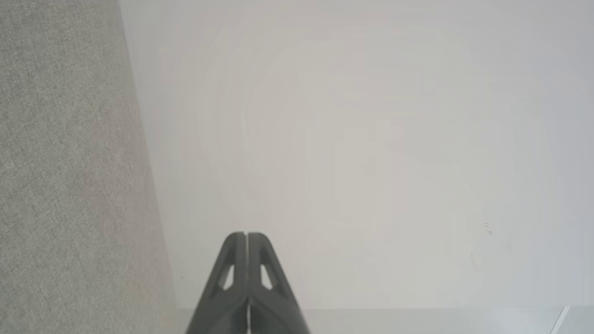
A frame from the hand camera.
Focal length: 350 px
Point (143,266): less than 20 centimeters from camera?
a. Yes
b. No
b. No
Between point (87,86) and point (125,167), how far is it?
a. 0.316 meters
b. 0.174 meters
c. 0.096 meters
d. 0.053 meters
c. 0.096 meters
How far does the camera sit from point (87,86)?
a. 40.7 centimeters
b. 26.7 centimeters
b. 26.7 centimeters
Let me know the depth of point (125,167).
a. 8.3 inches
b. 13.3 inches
b. 13.3 inches
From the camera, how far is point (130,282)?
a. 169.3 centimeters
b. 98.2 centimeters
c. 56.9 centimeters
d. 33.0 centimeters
d. 33.0 centimeters
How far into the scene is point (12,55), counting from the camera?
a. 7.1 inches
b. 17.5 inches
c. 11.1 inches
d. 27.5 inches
a. 7.1 inches
